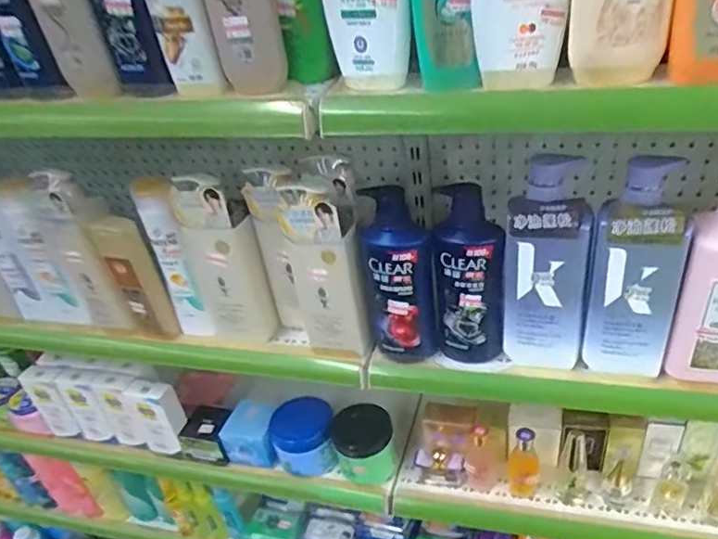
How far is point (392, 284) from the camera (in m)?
0.63
